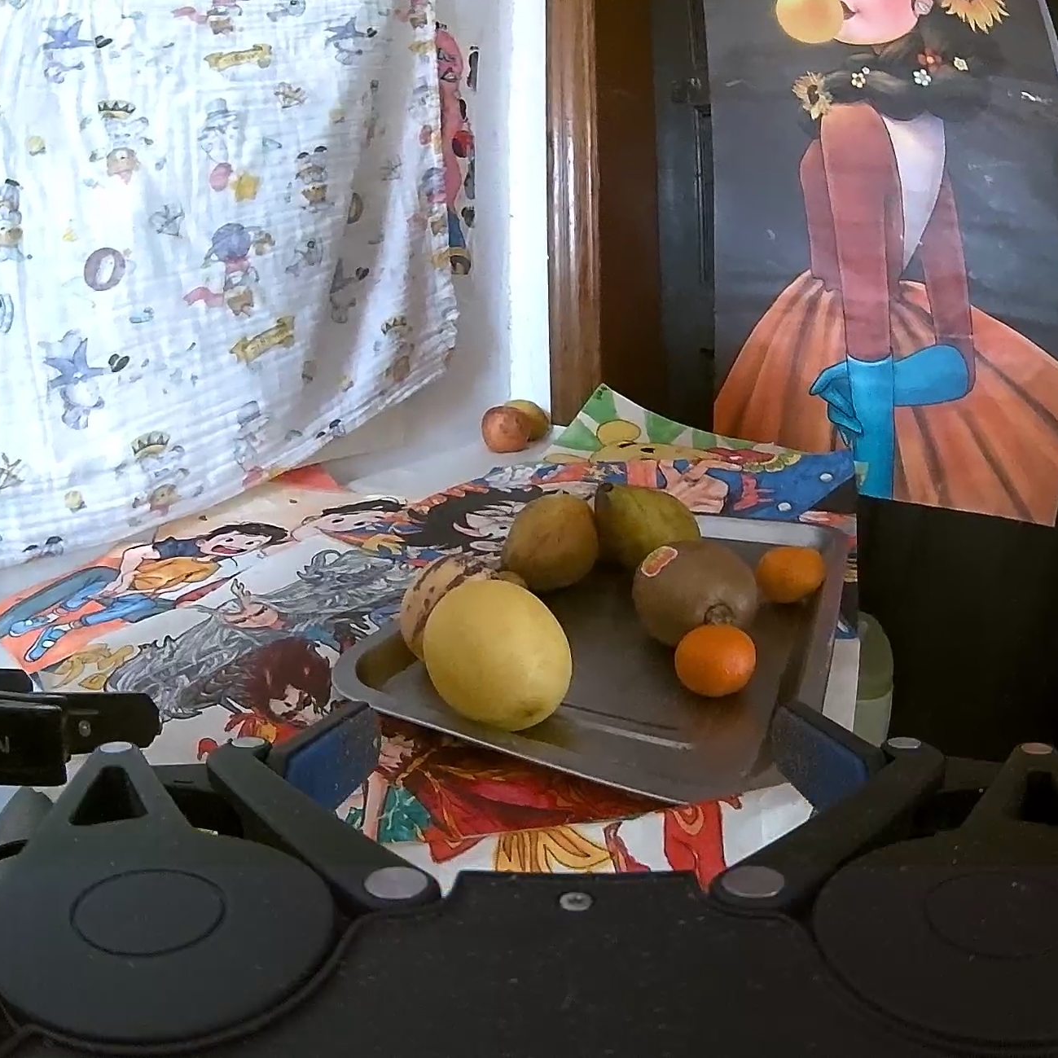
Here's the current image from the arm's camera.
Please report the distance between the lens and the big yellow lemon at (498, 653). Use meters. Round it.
That's 0.21 m.
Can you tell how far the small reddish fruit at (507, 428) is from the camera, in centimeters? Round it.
About 74 cm.
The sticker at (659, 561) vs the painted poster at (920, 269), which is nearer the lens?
That's the sticker.
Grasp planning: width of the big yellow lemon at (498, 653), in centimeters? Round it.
It measures about 6 cm.
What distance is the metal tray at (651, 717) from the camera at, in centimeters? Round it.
I'd estimate 24 cm.
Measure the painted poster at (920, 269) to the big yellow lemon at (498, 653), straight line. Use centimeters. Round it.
Around 88 cm, point to point.
